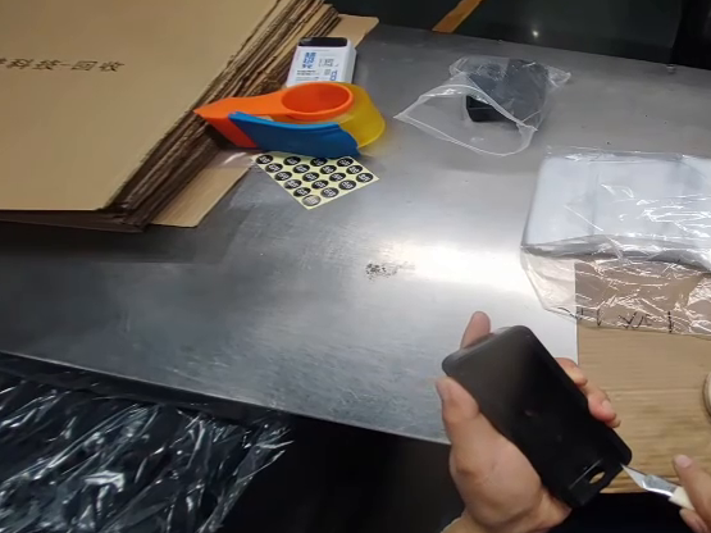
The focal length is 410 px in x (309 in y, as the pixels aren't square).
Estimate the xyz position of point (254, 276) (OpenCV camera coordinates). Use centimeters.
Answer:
(-8.9, 1.4, 52.8)

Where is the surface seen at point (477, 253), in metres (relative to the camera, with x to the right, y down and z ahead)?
(0.110, -0.019, 0.430)

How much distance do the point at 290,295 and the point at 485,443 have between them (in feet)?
1.10

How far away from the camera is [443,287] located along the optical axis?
0.43 meters

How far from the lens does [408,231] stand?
483 mm

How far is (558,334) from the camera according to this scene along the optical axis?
1.156 ft

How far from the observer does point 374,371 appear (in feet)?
1.36

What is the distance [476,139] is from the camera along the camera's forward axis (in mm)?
495

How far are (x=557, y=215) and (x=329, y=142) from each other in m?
0.29

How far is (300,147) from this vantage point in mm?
592

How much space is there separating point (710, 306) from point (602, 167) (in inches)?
9.34

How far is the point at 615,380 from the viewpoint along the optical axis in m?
0.30

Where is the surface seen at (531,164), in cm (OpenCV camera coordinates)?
(18.1, -16.2, 45.9)

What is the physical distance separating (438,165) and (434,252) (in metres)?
0.15

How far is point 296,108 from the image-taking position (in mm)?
586

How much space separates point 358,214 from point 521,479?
407 mm

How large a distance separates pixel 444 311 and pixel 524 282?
0.276 feet

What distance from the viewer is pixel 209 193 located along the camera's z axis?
61.8 centimetres
